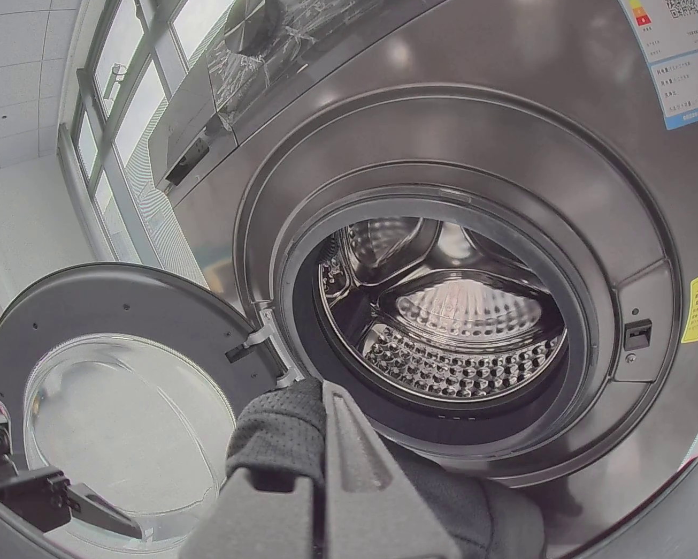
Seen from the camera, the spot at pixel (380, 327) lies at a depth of 631 mm.
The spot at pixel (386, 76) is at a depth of 152 mm.
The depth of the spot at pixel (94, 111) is 1696 mm.
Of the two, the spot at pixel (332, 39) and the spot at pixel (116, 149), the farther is the spot at pixel (116, 149).
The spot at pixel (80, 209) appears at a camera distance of 2476 mm.
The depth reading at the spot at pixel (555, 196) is 150 mm.
